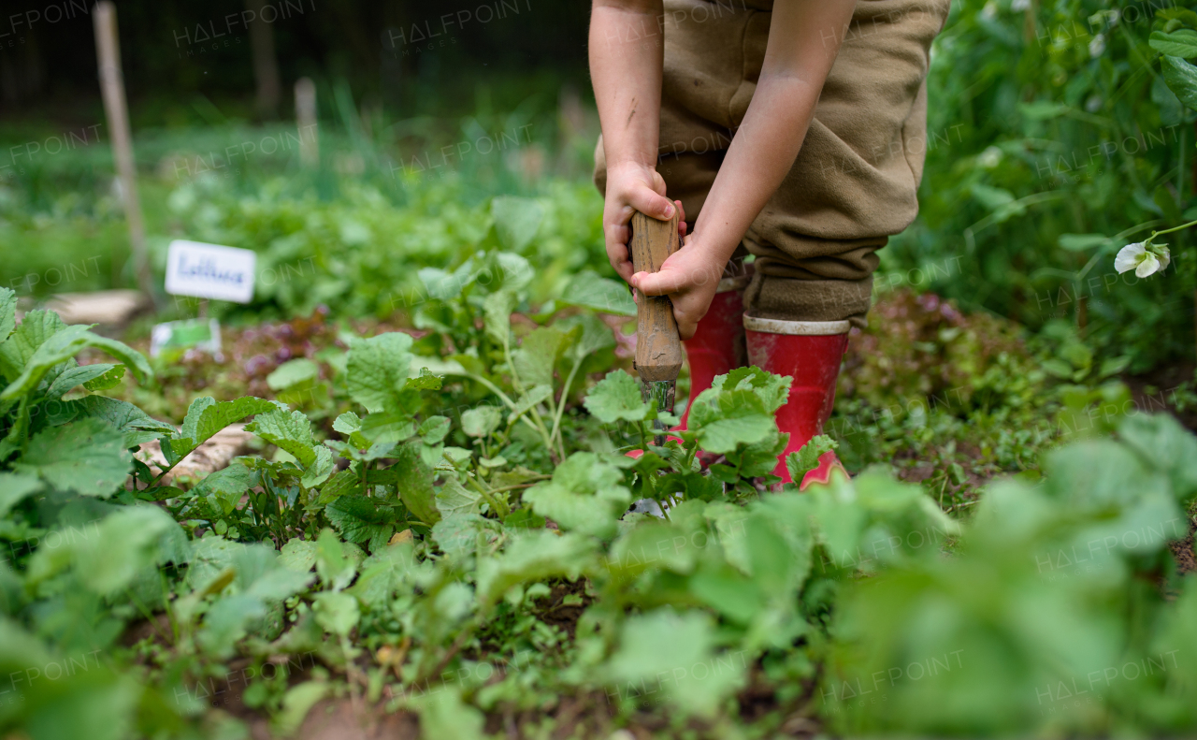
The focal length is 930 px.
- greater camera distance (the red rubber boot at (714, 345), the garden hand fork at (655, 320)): The red rubber boot
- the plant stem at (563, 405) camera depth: 80 centimetres
